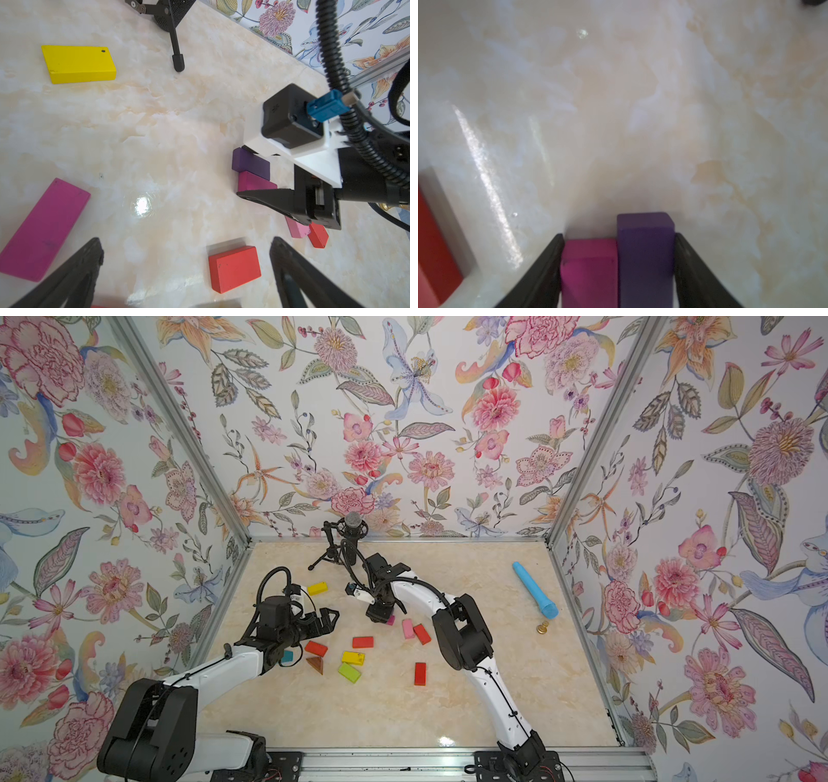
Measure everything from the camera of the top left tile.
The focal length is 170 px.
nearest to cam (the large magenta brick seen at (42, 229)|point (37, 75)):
the large magenta brick seen at (42, 229)
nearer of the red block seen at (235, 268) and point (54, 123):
point (54, 123)
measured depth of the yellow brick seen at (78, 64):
155 millimeters
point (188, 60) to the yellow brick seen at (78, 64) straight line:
158 millimeters
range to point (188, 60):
266 millimeters
